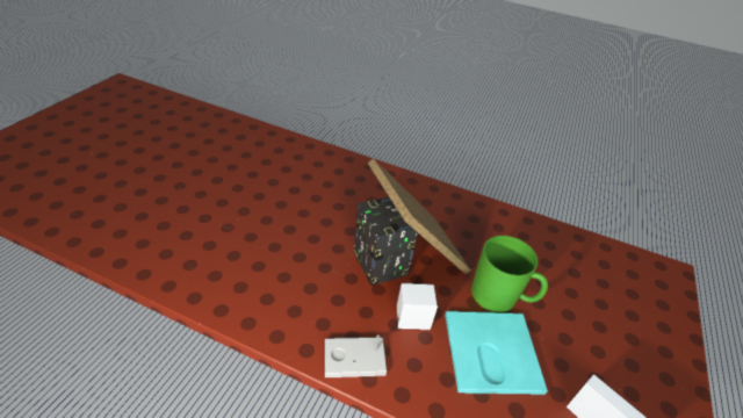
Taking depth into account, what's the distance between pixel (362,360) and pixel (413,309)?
About 10.9 centimetres

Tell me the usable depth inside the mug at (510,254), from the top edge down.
About 9.7 centimetres

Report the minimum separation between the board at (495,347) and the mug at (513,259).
About 0.9 centimetres

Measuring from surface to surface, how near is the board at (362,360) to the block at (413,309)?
About 3.7 centimetres

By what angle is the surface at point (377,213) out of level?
About 0 deg

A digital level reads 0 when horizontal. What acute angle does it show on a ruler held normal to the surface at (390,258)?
About 0 deg

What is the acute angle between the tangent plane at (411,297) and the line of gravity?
About 90 deg

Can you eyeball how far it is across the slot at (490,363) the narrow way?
About 3.6 centimetres

